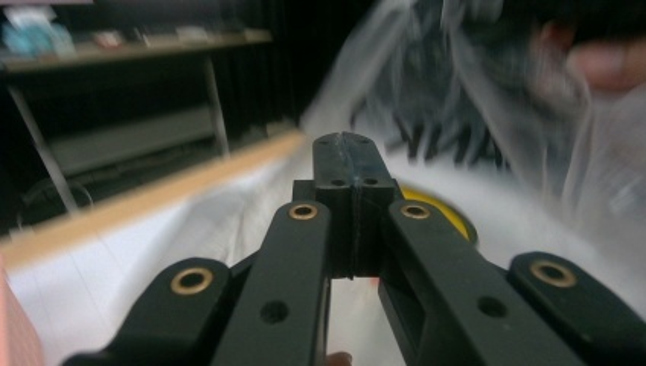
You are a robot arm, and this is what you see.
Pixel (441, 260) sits 6.4 centimetres from the camera.
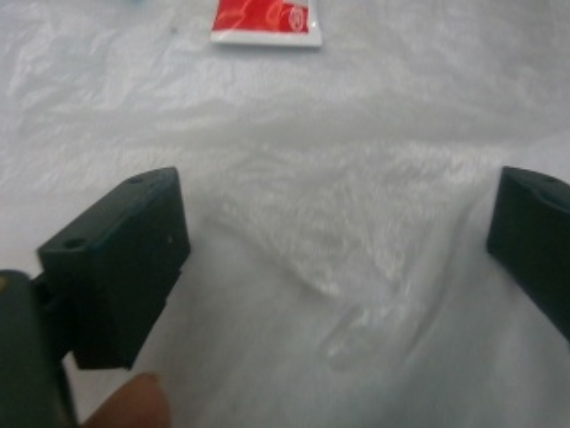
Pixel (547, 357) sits 8.6 centimetres from the camera.
